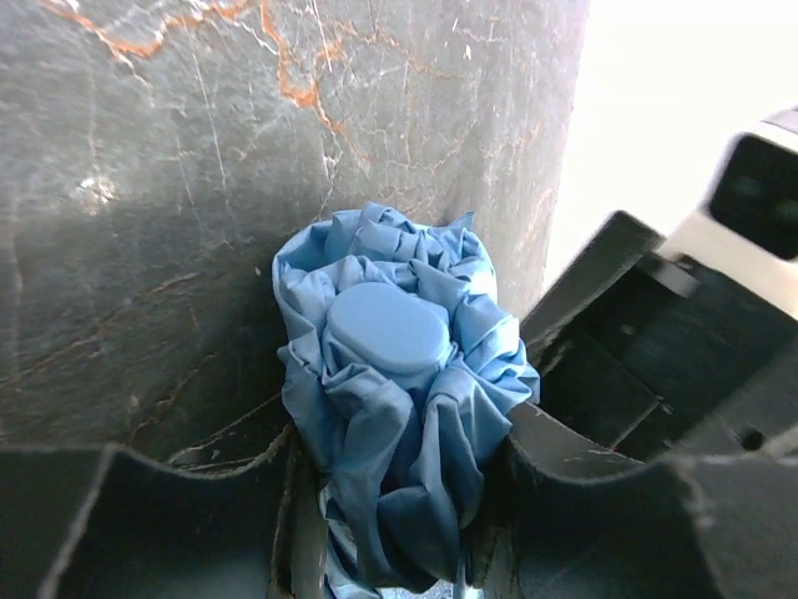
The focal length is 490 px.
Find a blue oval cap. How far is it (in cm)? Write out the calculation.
Position in the image: (397, 333)
Edge pixels: (342, 292), (437, 361)
Span in the image = √((437 − 342)² + (361 − 292)²) = 117 px
Real span ≈ 2.0 cm
Depth = focal length × real span / span in the image = 490 × 2.0 / 117 = 8.4 cm
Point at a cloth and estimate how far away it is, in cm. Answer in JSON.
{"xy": [397, 452], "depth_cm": 7.6}
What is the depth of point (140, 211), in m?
0.084
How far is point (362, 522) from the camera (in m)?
0.077
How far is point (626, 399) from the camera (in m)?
0.191
